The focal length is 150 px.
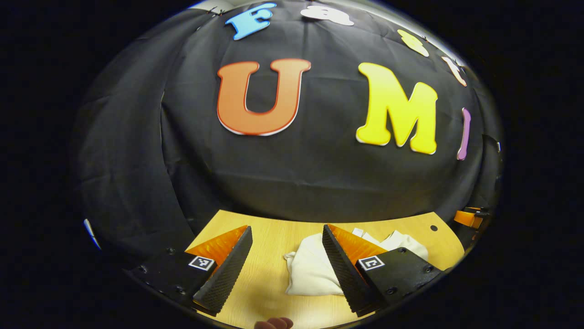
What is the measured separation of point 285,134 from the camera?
1.329 ft

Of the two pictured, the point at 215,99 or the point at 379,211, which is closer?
the point at 215,99

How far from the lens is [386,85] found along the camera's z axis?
1.044ft

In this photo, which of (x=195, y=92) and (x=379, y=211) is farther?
(x=379, y=211)

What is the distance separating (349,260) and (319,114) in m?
0.392

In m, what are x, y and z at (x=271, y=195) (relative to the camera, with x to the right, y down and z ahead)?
(-0.065, 0.105, 0.466)

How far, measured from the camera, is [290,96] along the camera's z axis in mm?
372

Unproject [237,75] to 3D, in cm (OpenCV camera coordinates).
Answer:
(-17.5, -33.6, 35.5)

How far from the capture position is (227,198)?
1.632 ft

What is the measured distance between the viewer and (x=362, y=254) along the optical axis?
77mm

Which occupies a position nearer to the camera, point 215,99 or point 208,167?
point 215,99

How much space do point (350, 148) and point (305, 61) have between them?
33.6 centimetres

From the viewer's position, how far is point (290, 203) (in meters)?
0.467

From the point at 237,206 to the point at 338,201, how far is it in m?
0.364

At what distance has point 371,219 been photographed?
1.538ft

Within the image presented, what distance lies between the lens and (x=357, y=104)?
0.359 metres

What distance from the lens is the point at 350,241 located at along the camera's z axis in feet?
0.326

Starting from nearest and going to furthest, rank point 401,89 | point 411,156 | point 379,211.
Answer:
1. point 401,89
2. point 411,156
3. point 379,211

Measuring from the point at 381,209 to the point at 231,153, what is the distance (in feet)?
1.906

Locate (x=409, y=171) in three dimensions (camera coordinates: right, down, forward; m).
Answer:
(0.427, 0.014, 0.400)

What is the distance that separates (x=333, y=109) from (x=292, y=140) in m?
0.158

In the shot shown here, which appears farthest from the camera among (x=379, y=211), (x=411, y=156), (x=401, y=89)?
(x=379, y=211)

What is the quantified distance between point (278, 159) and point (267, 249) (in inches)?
11.51
